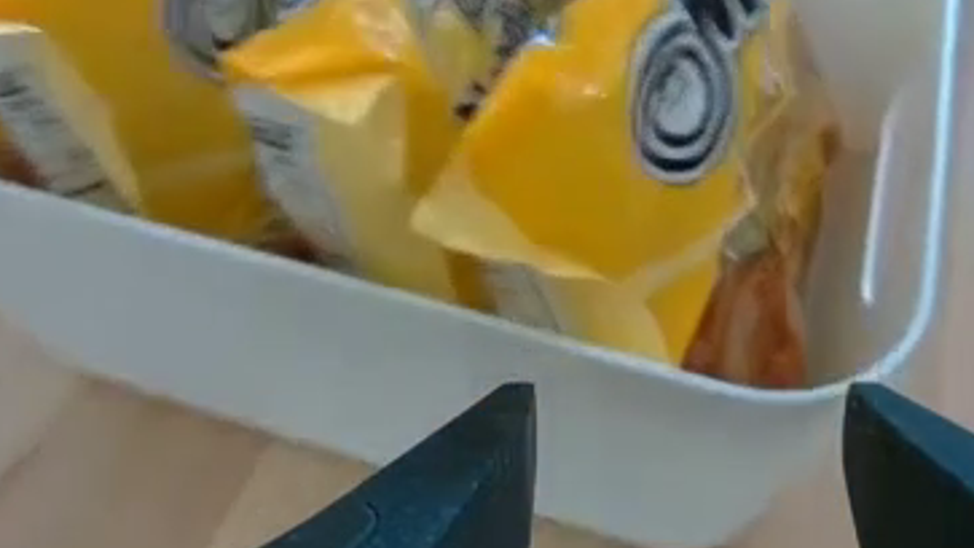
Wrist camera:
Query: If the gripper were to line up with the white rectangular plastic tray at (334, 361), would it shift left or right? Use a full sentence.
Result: Relative to the gripper, the white rectangular plastic tray at (334, 361) is on the left.
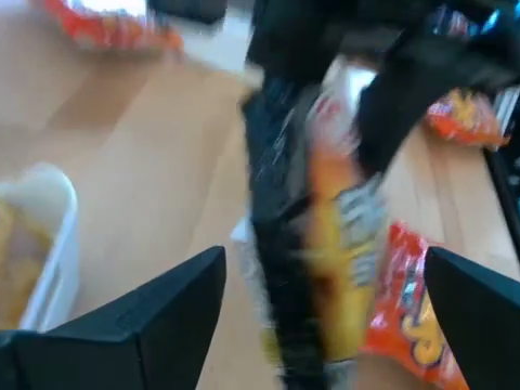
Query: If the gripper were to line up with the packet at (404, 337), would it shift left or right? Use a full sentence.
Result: Relative to the gripper, the packet at (404, 337) is on the right.
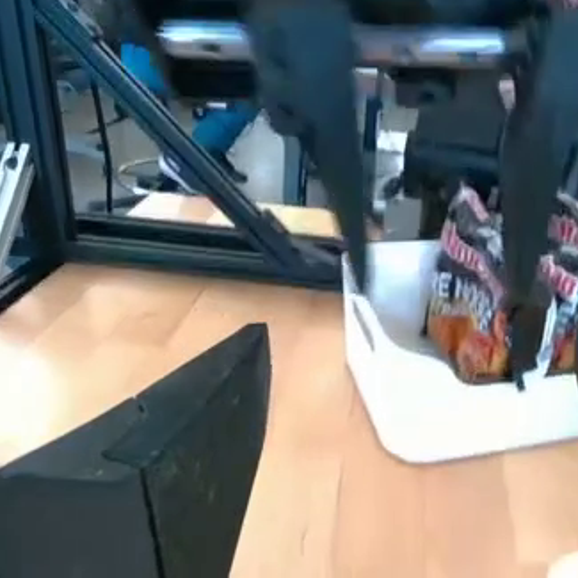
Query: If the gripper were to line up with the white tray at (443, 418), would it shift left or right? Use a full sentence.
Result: Relative to the gripper, the white tray at (443, 418) is on the right.
